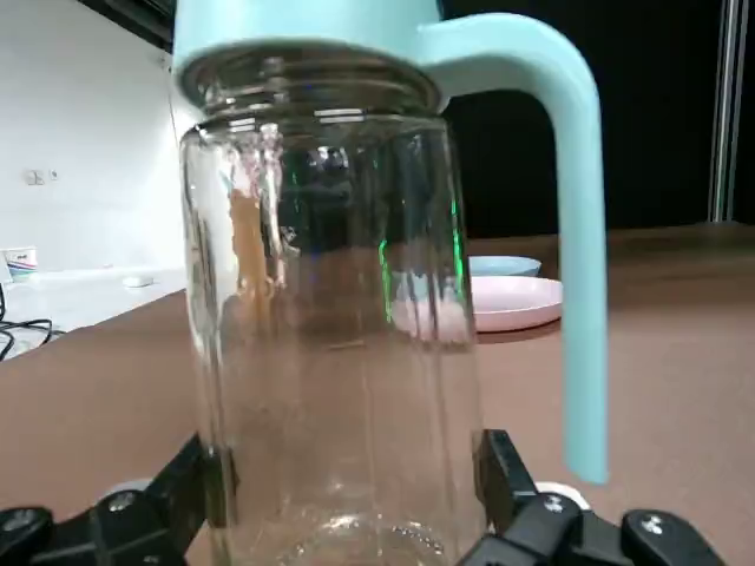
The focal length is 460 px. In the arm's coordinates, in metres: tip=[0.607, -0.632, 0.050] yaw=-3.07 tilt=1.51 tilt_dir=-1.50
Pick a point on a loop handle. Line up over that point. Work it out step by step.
Loop handle: at (577, 235)
Spot straight below the gripper: (369, 565)
Error right in the image ≈ 0.062 m
Error up in the image ≈ -0.035 m (as if seen from straight overhead; perspective puts the point's pixel above the landing spot)
Image right, in the arm's axes = (cos(yaw), sin(yaw)) = (cos(-3.07), sin(-3.07)) = (-0.997, -0.072)
Image up, in the arm's axes = (-sin(yaw), cos(yaw)) = (0.072, -0.997)
Move = error right × image right + error up × image up = 0.062 × (-0.997, -0.072) + (-0.035) × (0.072, -0.997) = (-0.064, 0.030) m
New position = tip + move = (0.607, -0.632) + (-0.064, 0.030) = (0.543, -0.602) m
Distance to move = √((-0.064)² + 0.030²) = 0.071 m
Lined up before moving (within 0.02 m)? 0.071 ≥ 0.02, so no
